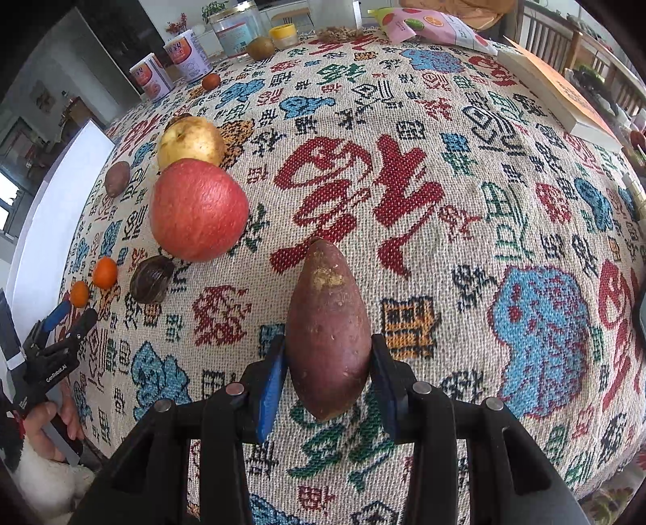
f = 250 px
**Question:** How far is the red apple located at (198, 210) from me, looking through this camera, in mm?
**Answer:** 116

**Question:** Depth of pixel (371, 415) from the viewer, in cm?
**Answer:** 11.5

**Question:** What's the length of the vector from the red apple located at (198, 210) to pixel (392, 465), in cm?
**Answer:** 17.2

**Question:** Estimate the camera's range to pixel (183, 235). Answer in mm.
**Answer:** 119

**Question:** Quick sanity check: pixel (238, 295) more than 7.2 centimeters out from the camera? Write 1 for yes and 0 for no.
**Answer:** 1

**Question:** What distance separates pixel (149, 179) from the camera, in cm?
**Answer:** 22.6

